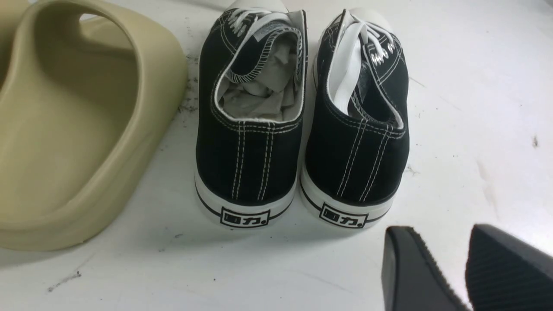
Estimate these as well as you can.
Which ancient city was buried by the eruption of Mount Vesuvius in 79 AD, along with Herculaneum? Pompeii
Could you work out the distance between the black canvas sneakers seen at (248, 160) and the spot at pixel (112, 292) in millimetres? 103 mm
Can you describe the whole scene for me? A pair of black canvas sneakers with white soles sits side by side on a pale surface, with their heels toward the camera. To their left is a smooth olive-green slip-on shoe, partly cut off by the edge of the photo. Dark gripper fingers show at the lower right.
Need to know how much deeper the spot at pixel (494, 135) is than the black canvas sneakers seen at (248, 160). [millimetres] 158 mm
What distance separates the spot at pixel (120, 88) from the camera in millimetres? 309 mm
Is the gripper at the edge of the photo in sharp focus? No, the dark gripper at the lower right looks blurry.
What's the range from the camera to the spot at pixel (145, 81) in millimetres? 268 mm
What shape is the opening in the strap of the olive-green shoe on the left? The opening is a rounded, elongated oval.
